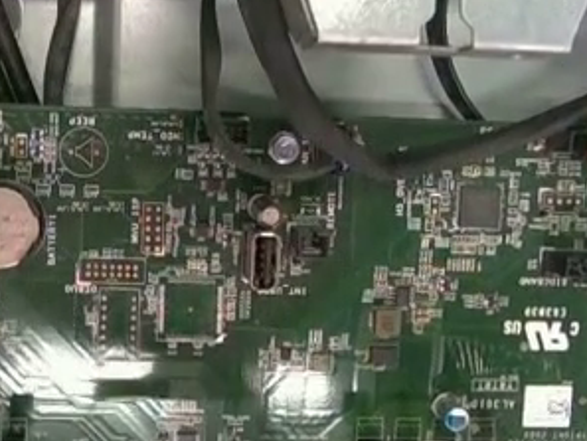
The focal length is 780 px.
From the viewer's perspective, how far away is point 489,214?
21.7 centimetres

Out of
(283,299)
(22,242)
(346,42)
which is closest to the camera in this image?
(346,42)

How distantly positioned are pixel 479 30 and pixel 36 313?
5.17 inches

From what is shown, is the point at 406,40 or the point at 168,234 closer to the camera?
the point at 406,40

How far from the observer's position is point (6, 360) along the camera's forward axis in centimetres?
19.7

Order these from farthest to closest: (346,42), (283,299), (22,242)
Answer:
(283,299), (22,242), (346,42)

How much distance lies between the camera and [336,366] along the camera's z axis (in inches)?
8.45

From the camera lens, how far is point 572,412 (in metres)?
0.229

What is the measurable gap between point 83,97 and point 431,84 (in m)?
0.096

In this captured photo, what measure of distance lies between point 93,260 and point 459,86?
0.348ft

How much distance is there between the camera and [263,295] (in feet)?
0.683

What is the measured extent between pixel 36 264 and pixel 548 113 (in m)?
0.136

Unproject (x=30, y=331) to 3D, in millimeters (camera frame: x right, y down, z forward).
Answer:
(-68, 29, 197)

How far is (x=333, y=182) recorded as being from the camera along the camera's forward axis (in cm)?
20.9

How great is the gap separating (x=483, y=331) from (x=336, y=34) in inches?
4.93

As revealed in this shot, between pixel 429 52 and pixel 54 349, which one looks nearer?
pixel 429 52

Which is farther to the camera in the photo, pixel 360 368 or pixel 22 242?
pixel 360 368

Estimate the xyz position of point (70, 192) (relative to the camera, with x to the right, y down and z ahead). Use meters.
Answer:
(-0.057, -0.007, 0.195)

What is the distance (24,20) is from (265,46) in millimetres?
101

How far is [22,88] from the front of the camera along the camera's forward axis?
199mm

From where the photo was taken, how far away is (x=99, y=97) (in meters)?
0.207

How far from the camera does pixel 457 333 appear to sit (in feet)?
0.722

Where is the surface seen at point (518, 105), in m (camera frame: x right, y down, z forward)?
(0.062, -0.032, 0.229)
